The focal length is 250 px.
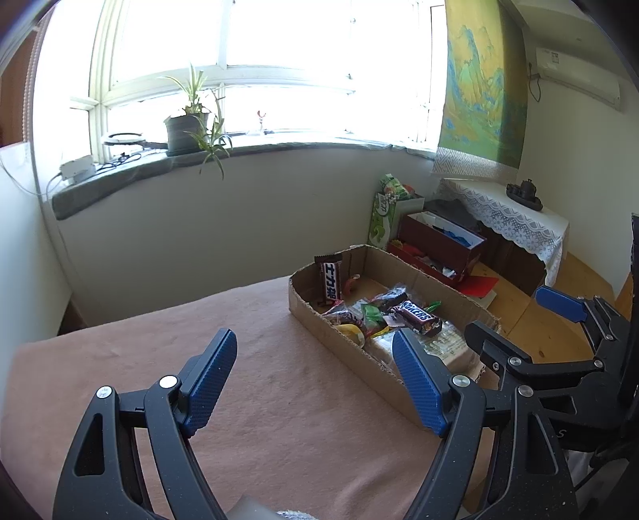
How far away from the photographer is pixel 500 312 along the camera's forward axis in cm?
70.1

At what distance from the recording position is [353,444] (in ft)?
0.640

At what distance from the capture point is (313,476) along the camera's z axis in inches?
6.53

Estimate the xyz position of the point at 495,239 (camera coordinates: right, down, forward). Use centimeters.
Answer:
(94.2, -14.0, 102.4)

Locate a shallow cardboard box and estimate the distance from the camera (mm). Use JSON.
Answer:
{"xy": [308, 316], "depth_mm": 295}

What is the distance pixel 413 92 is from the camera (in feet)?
5.176

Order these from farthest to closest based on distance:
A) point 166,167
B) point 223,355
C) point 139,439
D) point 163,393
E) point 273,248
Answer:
point 273,248, point 166,167, point 139,439, point 223,355, point 163,393

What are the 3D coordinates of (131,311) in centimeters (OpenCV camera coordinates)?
(-62.5, 15.6, 65.7)

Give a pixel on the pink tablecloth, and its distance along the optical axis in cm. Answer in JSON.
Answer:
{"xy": [256, 392], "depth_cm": 24.5}

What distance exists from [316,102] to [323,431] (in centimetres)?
166.5

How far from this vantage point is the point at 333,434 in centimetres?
20.5

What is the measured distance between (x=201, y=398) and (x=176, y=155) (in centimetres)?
68.9

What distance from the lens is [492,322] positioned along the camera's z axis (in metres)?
0.256

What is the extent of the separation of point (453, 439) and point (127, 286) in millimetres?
852

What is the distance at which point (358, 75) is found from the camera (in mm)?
1347

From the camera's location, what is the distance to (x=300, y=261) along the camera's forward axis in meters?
0.928

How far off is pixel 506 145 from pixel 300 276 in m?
1.921

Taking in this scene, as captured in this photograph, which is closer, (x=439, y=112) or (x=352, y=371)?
(x=352, y=371)
